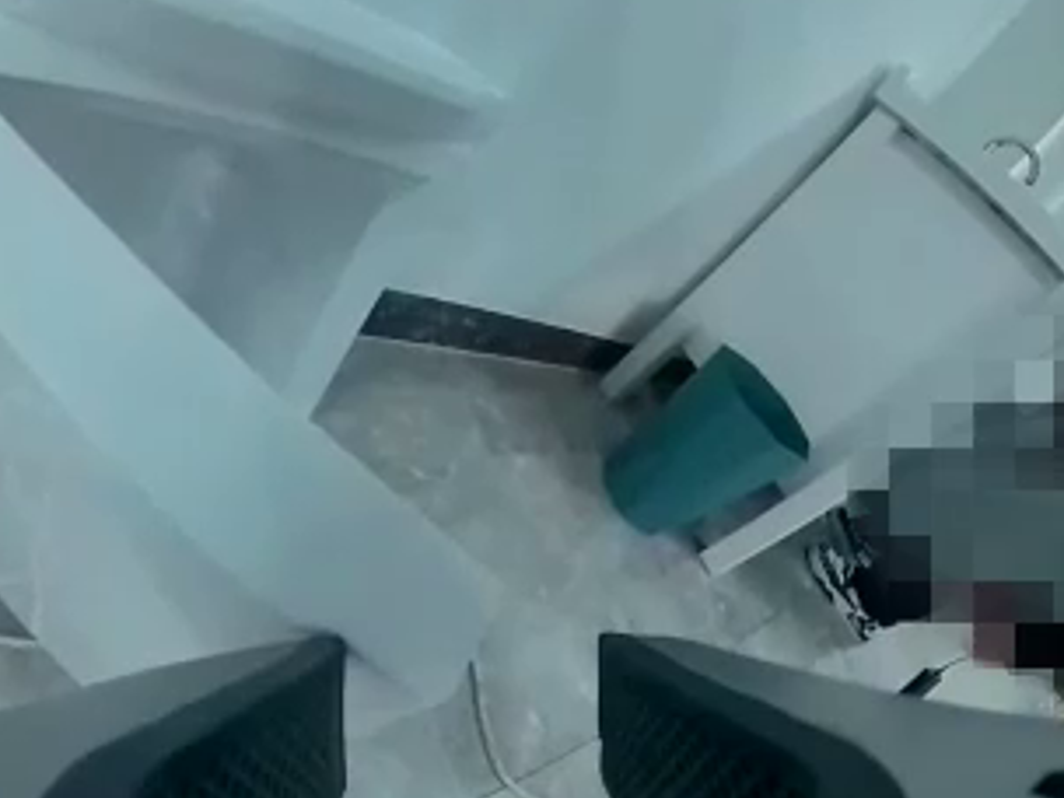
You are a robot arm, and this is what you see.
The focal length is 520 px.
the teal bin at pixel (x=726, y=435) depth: 71.8 cm.
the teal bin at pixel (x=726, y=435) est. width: 18.5 cm.
